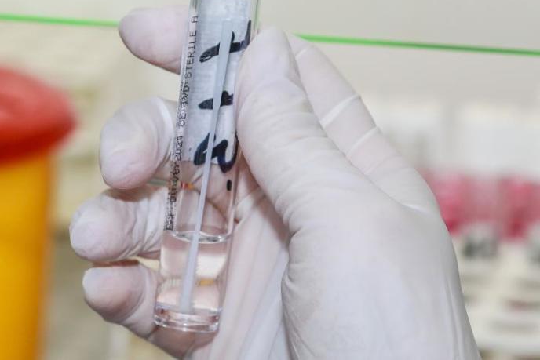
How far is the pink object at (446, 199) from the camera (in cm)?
81.2
